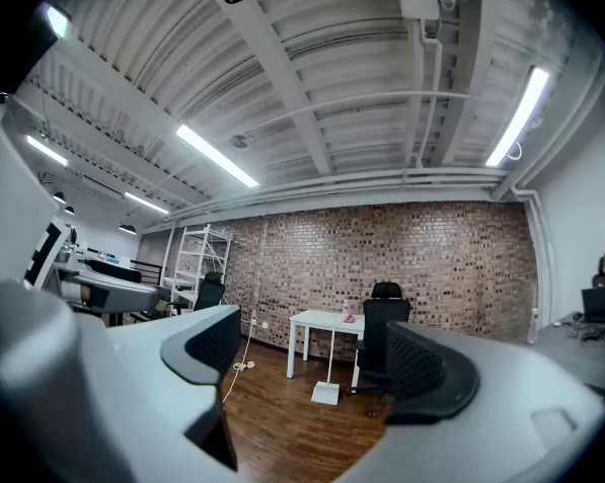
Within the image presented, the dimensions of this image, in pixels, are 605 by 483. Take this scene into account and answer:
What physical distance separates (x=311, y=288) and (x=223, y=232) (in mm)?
2114

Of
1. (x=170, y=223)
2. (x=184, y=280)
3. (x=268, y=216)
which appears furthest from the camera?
(x=170, y=223)

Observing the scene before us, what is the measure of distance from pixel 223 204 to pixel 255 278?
5.533ft

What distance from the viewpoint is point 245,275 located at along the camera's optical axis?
2666 millimetres

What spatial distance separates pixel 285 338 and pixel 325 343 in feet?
2.067

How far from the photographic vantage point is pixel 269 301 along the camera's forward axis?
2.362 meters

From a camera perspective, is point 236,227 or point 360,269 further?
point 236,227

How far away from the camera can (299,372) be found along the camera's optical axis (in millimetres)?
1535

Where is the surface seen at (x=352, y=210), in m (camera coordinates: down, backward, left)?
(-0.480, -2.221, -0.758)

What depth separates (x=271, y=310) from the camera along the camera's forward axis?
90.97 inches

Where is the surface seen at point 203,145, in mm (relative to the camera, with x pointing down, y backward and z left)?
(-955, -1226, 1012)

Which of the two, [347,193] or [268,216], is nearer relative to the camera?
[347,193]

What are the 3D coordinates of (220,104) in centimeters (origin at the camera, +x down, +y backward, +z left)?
(-155.1, -126.0, 96.6)

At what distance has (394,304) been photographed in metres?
1.389

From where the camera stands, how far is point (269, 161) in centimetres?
221.2

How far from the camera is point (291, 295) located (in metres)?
2.253

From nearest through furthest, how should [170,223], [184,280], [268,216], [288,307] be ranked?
[288,307], [268,216], [184,280], [170,223]

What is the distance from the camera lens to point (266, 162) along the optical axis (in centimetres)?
224.3

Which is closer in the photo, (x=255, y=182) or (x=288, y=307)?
(x=255, y=182)

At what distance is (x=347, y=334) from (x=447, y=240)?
185.5cm

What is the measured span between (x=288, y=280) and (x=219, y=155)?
1918mm

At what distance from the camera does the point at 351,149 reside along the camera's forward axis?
5.962 feet

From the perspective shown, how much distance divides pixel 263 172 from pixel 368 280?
2.396 meters
